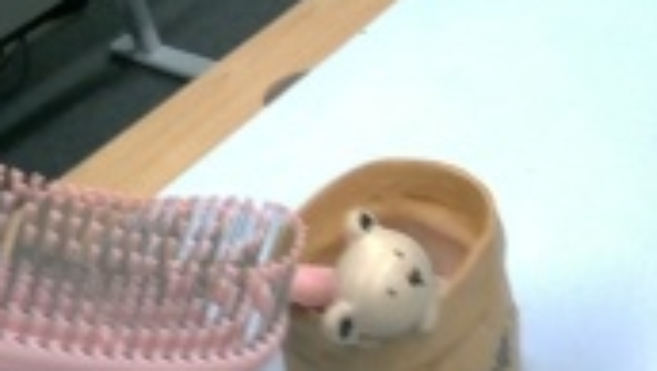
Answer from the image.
Judge whether the pink hairbrush at pixel <127, 288> lies more than 5 inches away from the camera. Return a boolean. Answer: True
Range to point <647, 250>? Answer in a sentence. Answer: From the viewpoint of this photo, point <647, 250> is 13.2 inches away.
What's the spatial distance between the pink hairbrush at pixel <127, 288> and the tan sack-shaped pot at pixel <410, 349>? Answer in a sentence. Answer: distance from the pink hairbrush at pixel <127, 288> to the tan sack-shaped pot at pixel <410, 349> is roughly 3.5 inches
is point <17, 74> nearer to camera compared to the tan sack-shaped pot at pixel <410, 349>
Return a boolean. Answer: False
